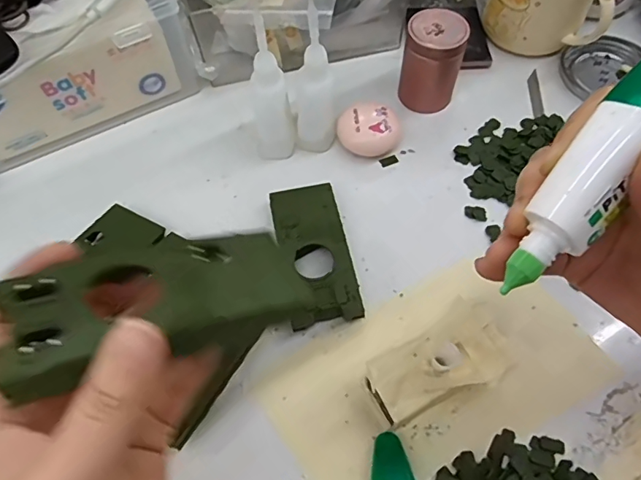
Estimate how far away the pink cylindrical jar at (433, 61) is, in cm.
38.1
